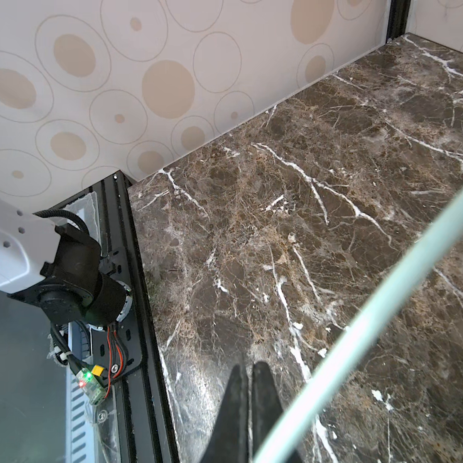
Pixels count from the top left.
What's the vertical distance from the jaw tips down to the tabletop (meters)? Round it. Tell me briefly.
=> The fingertips are 0.23 m off the tabletop.
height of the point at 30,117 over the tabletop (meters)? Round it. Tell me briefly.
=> Relative to the tabletop, the height of the point at 30,117 is 0.16 m.
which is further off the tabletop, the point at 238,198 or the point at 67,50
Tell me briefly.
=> The one that's higher is the point at 67,50.
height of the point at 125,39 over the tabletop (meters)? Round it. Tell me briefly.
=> Relative to the tabletop, the height of the point at 125,39 is 0.19 m.
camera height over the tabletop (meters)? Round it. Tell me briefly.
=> The camera is 0.33 m above the tabletop.
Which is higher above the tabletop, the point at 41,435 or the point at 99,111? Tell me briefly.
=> Of the point at 41,435 and the point at 99,111, the point at 99,111 is higher.
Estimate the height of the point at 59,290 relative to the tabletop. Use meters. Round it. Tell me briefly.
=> Relative to the tabletop, the height of the point at 59,290 is 0.12 m.
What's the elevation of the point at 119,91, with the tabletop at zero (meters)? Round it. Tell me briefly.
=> Measured up from the tabletop, the point at 119,91 is at 0.13 m.
